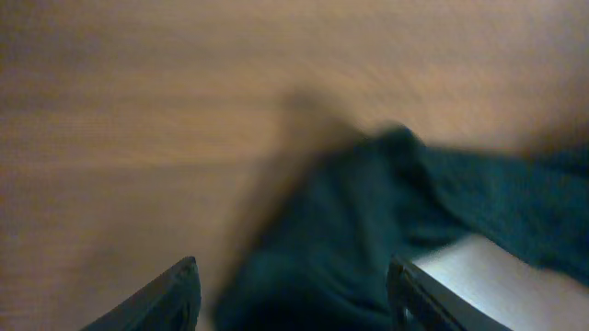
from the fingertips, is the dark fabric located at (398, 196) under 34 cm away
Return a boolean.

true

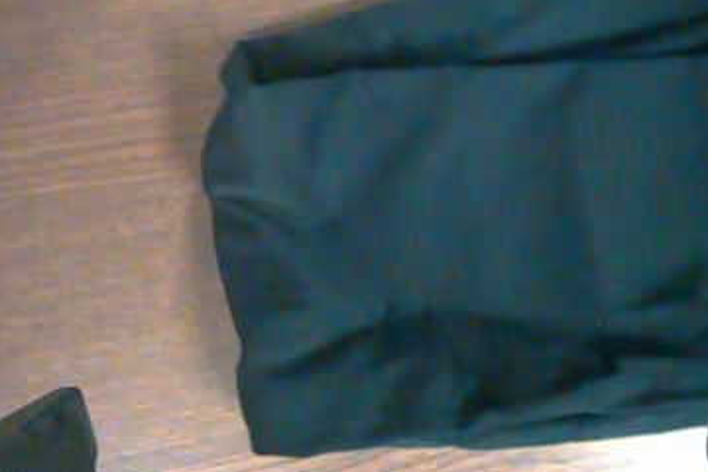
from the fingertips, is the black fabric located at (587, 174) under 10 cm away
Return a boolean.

false

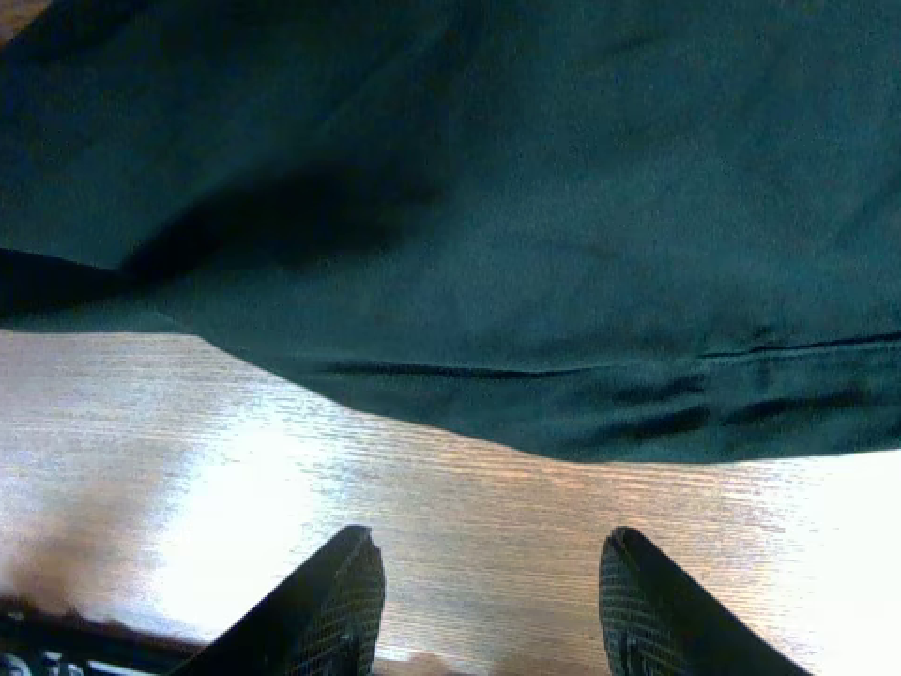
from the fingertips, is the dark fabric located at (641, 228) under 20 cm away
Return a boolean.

true

